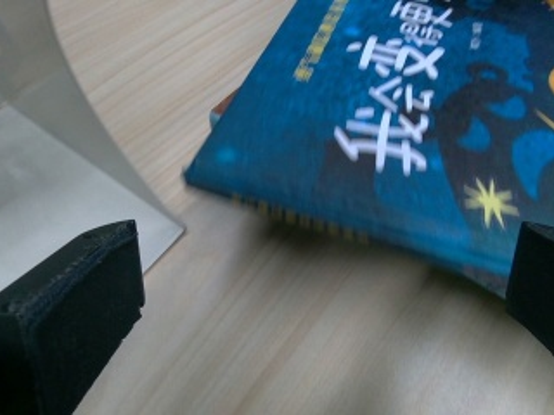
Estimate how far from the lens the surface at (528, 338) is. Give it in cm. Roughly is fine.
14 centimeters.
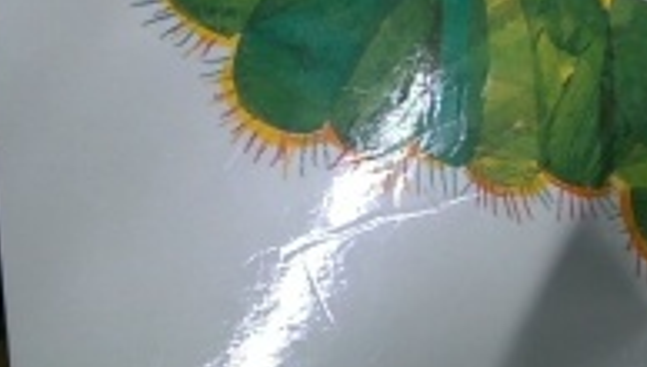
Estimate how far from the lens the surface at (348, 198) is. Give it in cm. Roughly is fine.
8 centimeters.
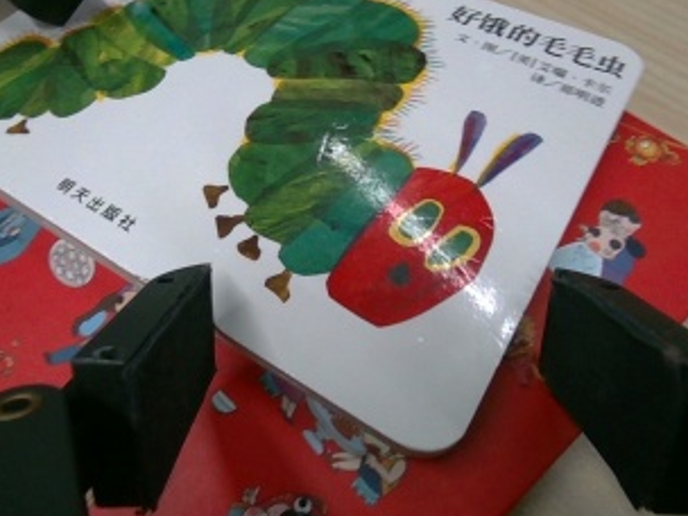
Estimate how far from the lens the surface at (256, 116) is. Give it in cm. Roughly is fine.
12 centimeters.
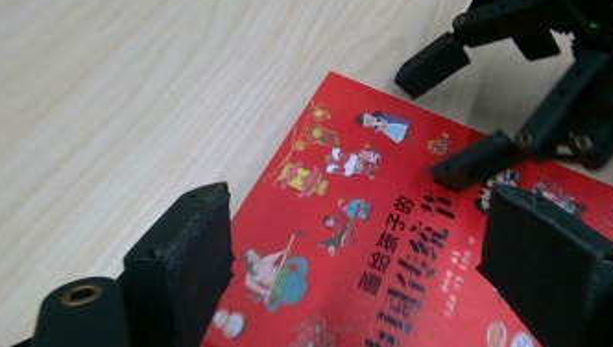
Estimate how far from the lens the surface at (349, 178) is. Give it in cm. Roughly is fine.
21 centimeters.
